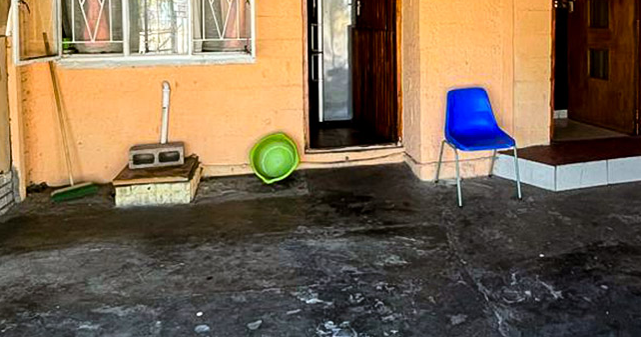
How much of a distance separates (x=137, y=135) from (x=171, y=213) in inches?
38.7

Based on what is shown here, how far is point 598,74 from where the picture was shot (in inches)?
266

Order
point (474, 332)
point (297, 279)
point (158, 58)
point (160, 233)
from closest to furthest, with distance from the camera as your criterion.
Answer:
point (474, 332), point (297, 279), point (160, 233), point (158, 58)

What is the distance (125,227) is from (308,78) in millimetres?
2009

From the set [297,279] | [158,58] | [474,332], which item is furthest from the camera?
[158,58]

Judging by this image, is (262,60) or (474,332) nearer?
(474,332)

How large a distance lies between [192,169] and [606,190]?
313 centimetres

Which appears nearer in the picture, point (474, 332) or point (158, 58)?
point (474, 332)

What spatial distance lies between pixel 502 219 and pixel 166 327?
235cm

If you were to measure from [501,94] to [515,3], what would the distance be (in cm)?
75

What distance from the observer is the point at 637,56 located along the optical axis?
612cm

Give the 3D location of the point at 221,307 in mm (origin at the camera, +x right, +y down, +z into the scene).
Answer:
(-469, 668, 3700)

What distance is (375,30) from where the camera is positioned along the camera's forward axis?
21.5ft

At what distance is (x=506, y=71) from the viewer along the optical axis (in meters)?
5.87

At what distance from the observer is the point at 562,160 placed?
552cm

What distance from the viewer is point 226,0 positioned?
231 inches

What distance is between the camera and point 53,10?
5560 millimetres

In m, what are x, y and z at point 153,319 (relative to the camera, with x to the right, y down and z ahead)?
(-0.77, 0.70, 3.61)

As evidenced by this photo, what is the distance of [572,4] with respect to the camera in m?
7.02

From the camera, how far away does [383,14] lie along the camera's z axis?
20.8ft

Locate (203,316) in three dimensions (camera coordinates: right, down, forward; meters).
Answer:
(-0.54, 0.69, 3.61)

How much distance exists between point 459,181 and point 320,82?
2416 millimetres

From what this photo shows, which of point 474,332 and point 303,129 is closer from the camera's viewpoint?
point 474,332
